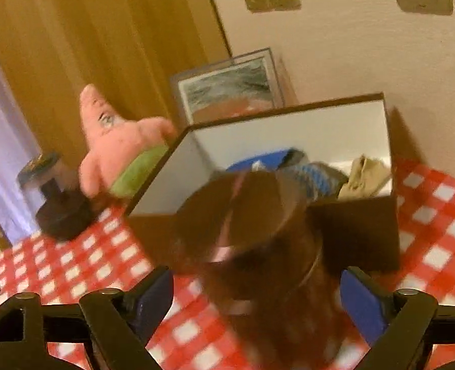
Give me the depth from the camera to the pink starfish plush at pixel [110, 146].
approximately 0.703 m

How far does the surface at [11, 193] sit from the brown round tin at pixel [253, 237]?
approximately 1.597 m

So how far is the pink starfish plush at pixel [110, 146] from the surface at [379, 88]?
approximately 0.492 m

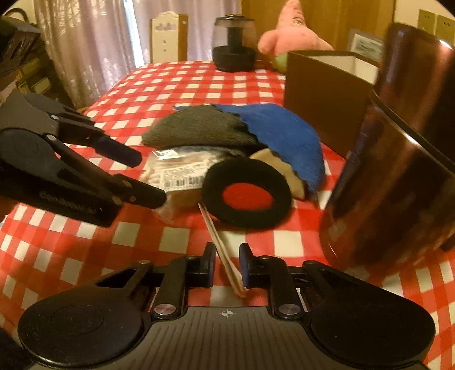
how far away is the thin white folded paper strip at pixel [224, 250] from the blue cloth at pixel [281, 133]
approximately 0.128 m

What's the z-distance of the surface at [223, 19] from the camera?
approximately 0.401 m

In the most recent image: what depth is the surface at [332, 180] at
approximately 0.235 m

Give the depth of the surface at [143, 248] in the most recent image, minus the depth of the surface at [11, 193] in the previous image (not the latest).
-1.323 m

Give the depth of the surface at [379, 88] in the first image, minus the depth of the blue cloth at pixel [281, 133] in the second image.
0.347 m

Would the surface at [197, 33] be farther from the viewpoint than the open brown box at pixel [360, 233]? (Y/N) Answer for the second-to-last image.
Y

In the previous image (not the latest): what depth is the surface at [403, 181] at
approximately 0.525 m

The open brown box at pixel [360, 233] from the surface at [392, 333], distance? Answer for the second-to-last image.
approximately 0.323 m

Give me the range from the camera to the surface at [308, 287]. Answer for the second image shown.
approximately 0.082 m

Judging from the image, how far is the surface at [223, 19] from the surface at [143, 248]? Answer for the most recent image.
approximately 0.545 m

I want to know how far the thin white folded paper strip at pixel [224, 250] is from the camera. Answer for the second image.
approximately 0.164 m

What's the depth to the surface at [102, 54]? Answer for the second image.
approximately 1.246 m

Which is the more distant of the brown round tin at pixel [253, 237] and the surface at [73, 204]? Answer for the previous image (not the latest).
the surface at [73, 204]

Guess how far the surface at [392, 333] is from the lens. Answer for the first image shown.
approximately 0.076 m

